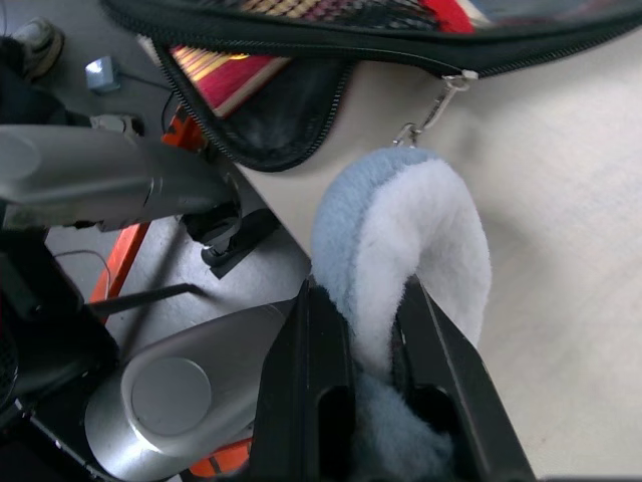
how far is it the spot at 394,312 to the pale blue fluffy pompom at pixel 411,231 0.7 in.
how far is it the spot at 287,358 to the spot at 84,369 11.8 in.
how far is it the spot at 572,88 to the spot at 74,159 15.5 in.
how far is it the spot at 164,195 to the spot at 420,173 18.0 in.
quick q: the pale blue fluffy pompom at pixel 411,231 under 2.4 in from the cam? No.
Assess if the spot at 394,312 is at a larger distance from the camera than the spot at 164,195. No.
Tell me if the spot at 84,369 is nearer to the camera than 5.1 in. No.
